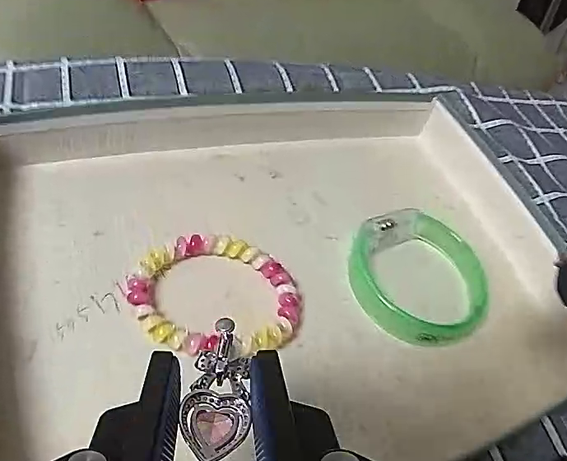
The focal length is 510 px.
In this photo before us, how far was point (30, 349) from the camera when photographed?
0.178 meters

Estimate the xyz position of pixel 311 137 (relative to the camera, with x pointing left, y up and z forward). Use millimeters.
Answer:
(-18, 58, 311)

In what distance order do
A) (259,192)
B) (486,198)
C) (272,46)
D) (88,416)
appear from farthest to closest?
(272,46)
(486,198)
(259,192)
(88,416)

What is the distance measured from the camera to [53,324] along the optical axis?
188mm

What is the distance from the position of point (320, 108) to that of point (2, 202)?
187 millimetres

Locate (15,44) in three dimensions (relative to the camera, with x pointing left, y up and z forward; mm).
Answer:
(272, 196, 448)

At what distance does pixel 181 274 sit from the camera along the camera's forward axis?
0.220m

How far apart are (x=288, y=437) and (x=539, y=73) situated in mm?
883

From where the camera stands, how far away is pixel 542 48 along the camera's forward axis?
79.8 cm

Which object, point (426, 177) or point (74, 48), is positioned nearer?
point (426, 177)

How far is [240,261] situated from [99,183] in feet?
0.277

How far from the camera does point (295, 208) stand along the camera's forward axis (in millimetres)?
267

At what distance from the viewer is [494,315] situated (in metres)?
0.251

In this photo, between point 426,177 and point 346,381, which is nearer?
point 346,381

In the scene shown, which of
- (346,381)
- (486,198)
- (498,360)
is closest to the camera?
(346,381)

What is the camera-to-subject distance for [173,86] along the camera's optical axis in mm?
327

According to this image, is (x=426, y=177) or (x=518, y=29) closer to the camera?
(x=426, y=177)

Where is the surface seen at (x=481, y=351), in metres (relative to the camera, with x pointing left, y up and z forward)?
(-0.099, -0.059, 0.232)

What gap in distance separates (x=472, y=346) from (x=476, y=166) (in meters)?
0.125

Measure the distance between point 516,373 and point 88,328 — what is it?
20.2cm

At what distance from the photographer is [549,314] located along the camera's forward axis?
26.1 centimetres

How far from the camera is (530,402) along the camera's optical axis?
0.719 ft

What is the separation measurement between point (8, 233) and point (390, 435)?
192 mm
